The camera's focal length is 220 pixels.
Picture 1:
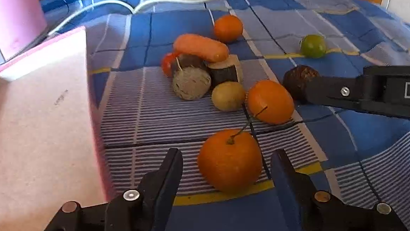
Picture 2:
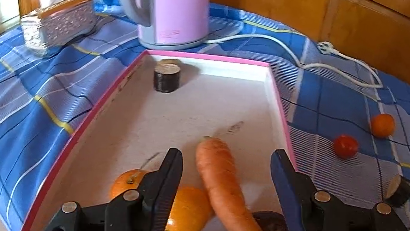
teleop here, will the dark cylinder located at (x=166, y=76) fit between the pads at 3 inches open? yep
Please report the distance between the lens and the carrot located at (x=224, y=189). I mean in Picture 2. 5.2 inches.
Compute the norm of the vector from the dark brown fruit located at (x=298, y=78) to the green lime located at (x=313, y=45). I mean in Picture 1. That's roughly 3.2 inches.
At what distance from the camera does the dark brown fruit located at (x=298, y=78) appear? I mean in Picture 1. Close to 7.7 inches.
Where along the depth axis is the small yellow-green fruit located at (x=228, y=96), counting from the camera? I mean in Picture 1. About 6.9 inches from the camera.
